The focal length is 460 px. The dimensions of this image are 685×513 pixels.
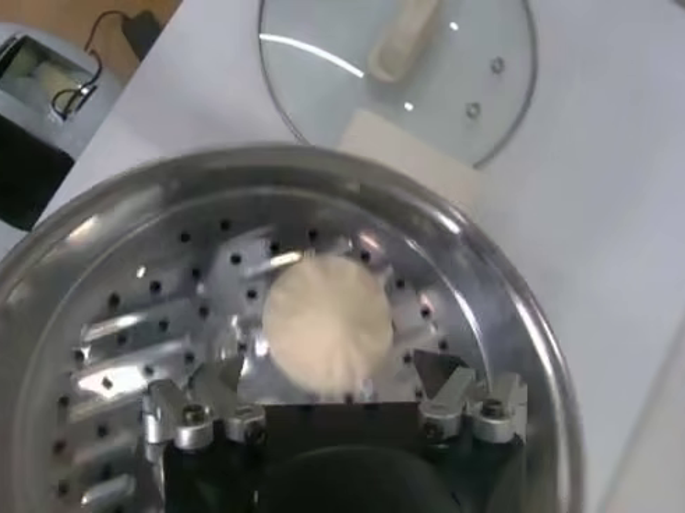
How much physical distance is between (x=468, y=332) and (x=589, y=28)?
1.322 feet

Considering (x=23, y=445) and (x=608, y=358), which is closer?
(x=23, y=445)

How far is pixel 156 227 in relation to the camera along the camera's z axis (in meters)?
0.269

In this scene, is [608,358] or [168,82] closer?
[168,82]

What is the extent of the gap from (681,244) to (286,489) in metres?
0.531

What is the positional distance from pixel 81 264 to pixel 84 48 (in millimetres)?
1206

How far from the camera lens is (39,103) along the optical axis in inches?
37.86

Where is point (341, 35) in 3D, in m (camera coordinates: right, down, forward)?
(-0.002, -0.214, 0.450)

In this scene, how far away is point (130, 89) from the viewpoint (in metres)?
0.418

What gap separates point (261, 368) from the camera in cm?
27.4

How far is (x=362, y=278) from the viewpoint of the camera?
10.00 inches

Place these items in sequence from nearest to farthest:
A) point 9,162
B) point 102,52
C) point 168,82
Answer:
point 168,82, point 9,162, point 102,52

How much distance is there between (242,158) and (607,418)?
0.450m

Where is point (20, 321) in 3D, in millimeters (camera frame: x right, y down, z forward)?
(-163, 33, 223)

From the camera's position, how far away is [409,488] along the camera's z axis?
0.121 meters

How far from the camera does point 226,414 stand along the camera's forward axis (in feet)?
0.505

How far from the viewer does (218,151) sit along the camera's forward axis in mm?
210
